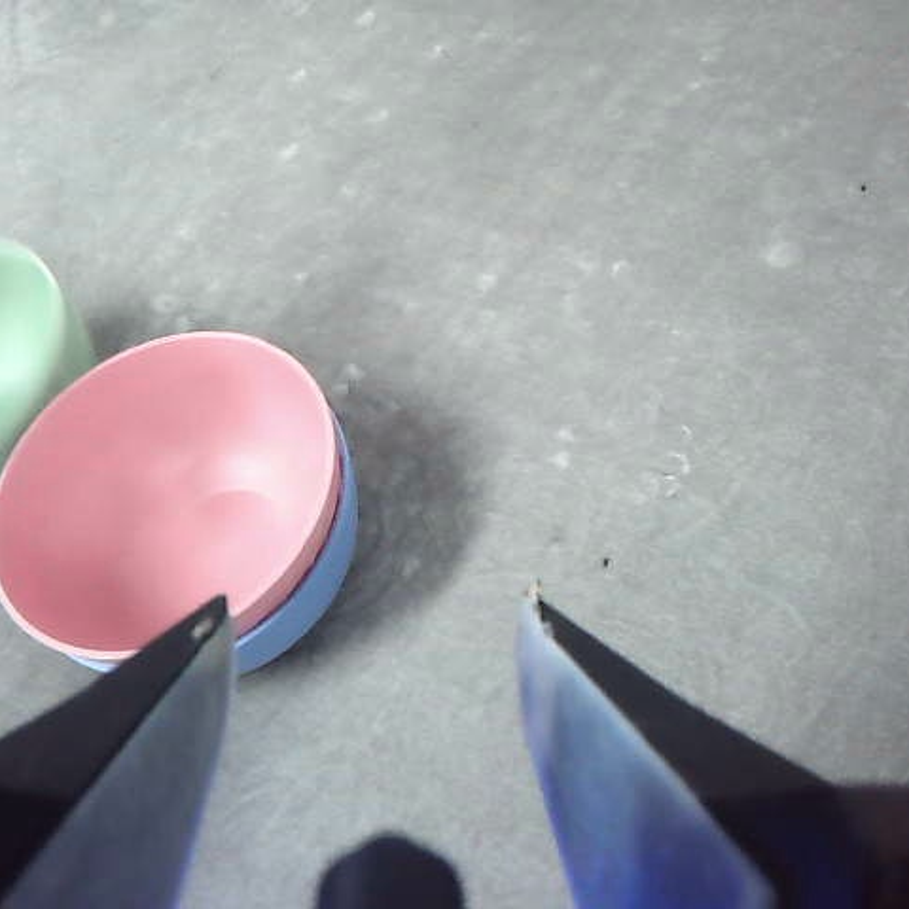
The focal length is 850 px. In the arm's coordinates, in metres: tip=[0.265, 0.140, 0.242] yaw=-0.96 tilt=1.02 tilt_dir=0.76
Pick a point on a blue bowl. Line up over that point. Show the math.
Blue bowl: at (292, 620)
Spot straight below the gripper: (518, 881)
Offset right in the picture ≈ -0.075 m
Offset up in the picture ≈ 0.087 m
Picture right, in the arm's axes = (cos(yaw), sin(yaw)) = (cos(-0.96), sin(-0.96)) = (0.574, -0.819)
Picture up, in the arm's axes = (-sin(yaw), cos(yaw)) = (0.819, 0.574)
Move = offset right * picture right + offset up * picture up = -0.075 * (0.574, -0.819) + 0.087 * (0.819, 0.574) = (0.028, 0.111) m
New position = tip + move = (0.265, 0.140) + (0.028, 0.111) = (0.293, 0.251) m
Distance to move = sqrt(0.028^2 + 0.111^2) = 0.114 m
Already lined up (within 0.02 m)? 0.114 >= 0.02, so no
